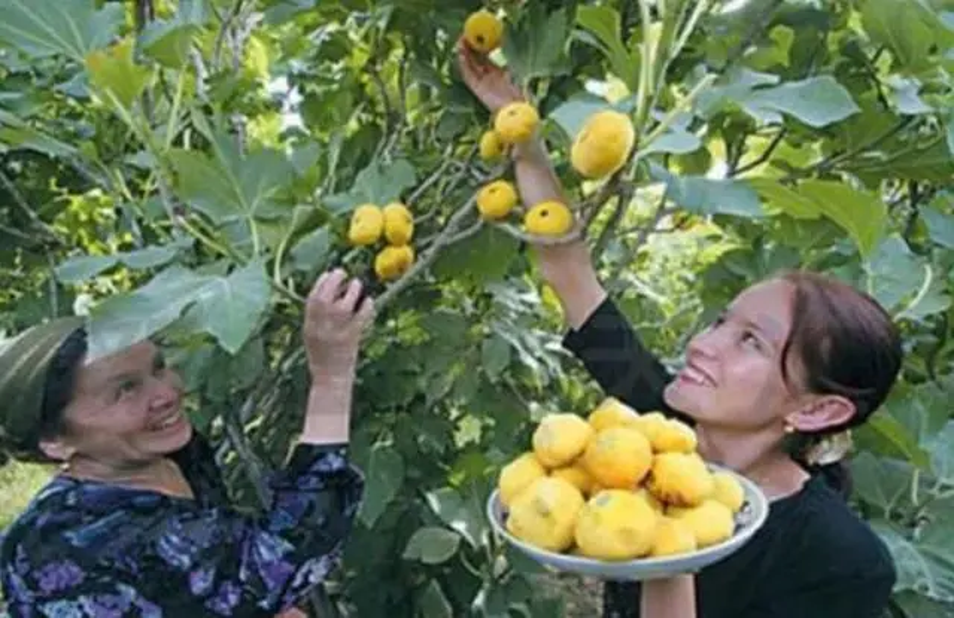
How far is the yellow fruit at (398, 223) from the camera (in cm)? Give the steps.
Edge pixels: (398, 202), (398, 245)
Physical size ≈ 4.2 cm
Size in the image = 245 - 202 = 43 px
Focal length ≈ 1360 px
Distance from the camera = focal length * physical size / size in the image = 1360 * 4.2 / 43 = 132.8 cm
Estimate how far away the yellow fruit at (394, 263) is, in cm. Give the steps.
Edge pixels: (374, 262), (413, 262)
Physical size ≈ 3.9 cm
Size in the image = 413 - 374 = 39 px
Distance from the camera = focal length * physical size / size in the image = 1360 * 3.9 / 39 = 136.0 cm
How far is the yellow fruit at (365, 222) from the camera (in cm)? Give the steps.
Edge pixels: (365, 203), (365, 245)
Physical size ≈ 4.0 cm
Size in the image = 245 - 203 = 42 px
Distance from the camera = focal length * physical size / size in the image = 1360 * 4.0 / 42 = 129.5 cm
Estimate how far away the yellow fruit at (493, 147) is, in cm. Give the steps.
Edge pixels: (491, 130), (491, 161)
Physical size ≈ 3.2 cm
Size in the image = 161 - 130 = 31 px
Distance from the camera = focal length * physical size / size in the image = 1360 * 3.2 / 31 = 140.4 cm
